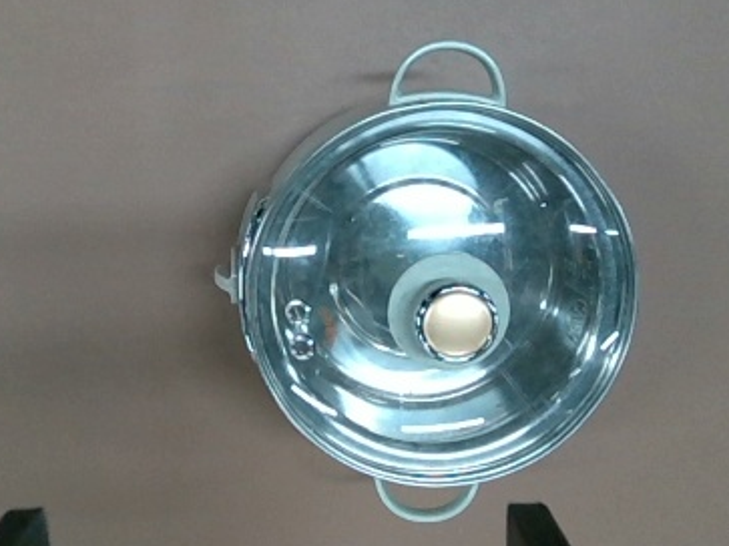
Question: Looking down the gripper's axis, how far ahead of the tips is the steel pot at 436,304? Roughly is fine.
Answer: approximately 10 in

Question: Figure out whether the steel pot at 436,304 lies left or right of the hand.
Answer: right

